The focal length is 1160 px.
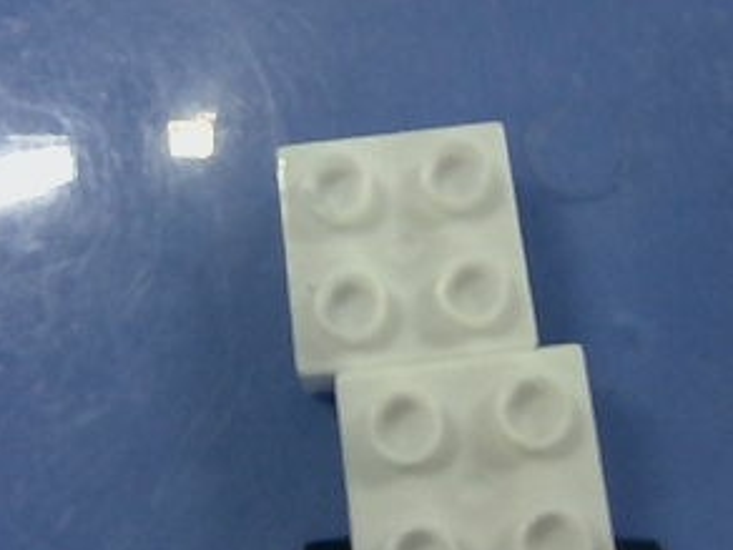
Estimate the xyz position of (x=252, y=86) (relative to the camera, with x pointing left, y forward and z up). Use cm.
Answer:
(1.8, 18.1, 3.0)

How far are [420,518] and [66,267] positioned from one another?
67 mm

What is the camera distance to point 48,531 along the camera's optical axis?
167 mm

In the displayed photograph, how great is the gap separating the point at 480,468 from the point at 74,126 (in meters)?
0.08

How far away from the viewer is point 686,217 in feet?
0.57

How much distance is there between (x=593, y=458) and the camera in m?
0.14

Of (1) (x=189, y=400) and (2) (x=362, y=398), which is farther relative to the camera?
(1) (x=189, y=400)

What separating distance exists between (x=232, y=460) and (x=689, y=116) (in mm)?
86

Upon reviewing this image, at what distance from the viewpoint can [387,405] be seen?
147 millimetres

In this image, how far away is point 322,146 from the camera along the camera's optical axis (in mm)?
157

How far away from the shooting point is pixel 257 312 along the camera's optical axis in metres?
0.17

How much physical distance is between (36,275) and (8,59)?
1.40 inches

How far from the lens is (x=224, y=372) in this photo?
6.74 inches

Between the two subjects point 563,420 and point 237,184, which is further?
point 237,184

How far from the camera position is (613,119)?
0.585 feet

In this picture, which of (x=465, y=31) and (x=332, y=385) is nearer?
(x=332, y=385)

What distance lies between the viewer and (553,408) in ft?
0.48

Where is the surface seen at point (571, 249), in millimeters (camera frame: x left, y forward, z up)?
(-31, 174, 4)

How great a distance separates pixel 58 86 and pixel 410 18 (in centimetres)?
5.6

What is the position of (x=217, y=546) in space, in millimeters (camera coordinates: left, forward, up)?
(21, 166, -38)
